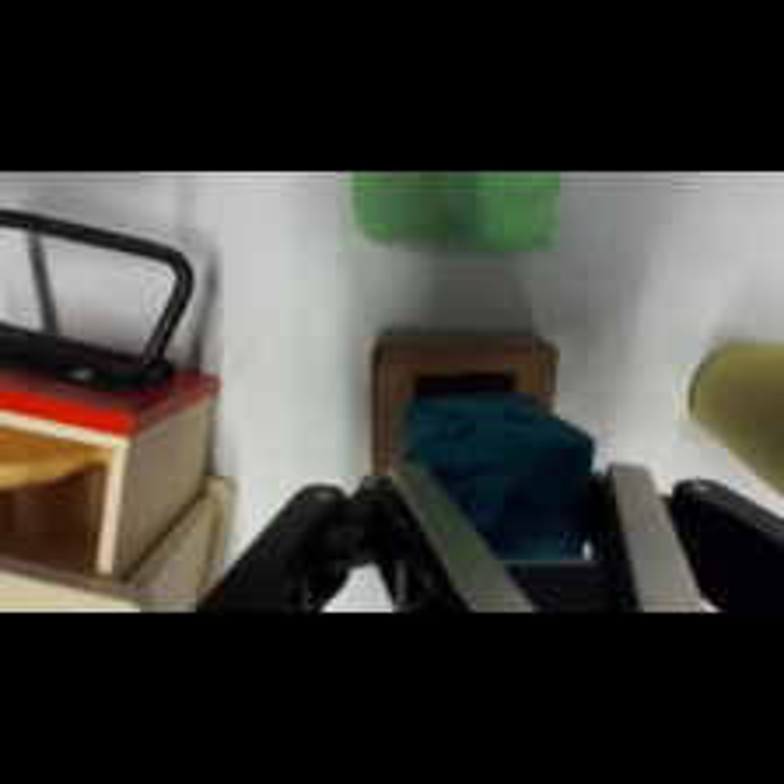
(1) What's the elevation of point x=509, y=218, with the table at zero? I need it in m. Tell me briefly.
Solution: It's 0.032 m up.
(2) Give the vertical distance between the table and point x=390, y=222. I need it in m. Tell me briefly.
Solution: It's 0.029 m up.
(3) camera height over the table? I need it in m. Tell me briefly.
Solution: The camera is at 0.235 m.
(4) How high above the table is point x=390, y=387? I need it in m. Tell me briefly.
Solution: Its height is 0.039 m.
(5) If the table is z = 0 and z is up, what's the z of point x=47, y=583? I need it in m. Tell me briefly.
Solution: Its height is 0.103 m.
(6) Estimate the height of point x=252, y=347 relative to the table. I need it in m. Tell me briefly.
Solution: Its height is 0.000 m.
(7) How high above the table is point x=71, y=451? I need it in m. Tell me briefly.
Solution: Its height is 0.048 m.
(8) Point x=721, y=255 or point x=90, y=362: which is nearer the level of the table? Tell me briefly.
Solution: Point x=721, y=255 is lower.
